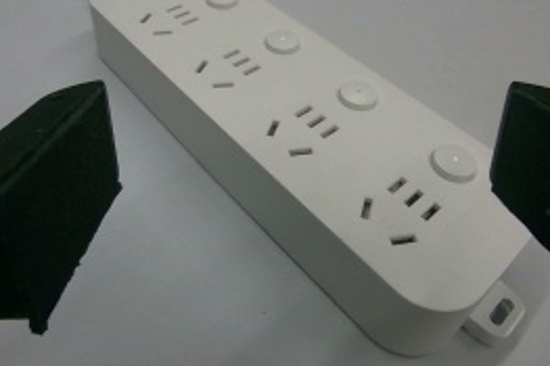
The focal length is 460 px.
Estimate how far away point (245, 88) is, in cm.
17.3
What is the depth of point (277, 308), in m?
0.14
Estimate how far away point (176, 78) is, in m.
0.17
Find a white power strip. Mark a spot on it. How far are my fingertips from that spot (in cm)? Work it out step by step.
Where the fingertips would meet: at (312, 133), depth ≈ 11.2 cm
White power strip: at (348, 168), depth ≈ 14.9 cm
Ahead = object depth − fingertip depth = 14.9 − 11.2 = 3.7 cm
Right of the fingertips ≈ 1.5 cm
Down from the fingertips ≈ 1.2 cm
Straight-line distance = √(ahead² + right² + down²) = √(3.7² + 1.5² + 1.2²) = 4.2 cm
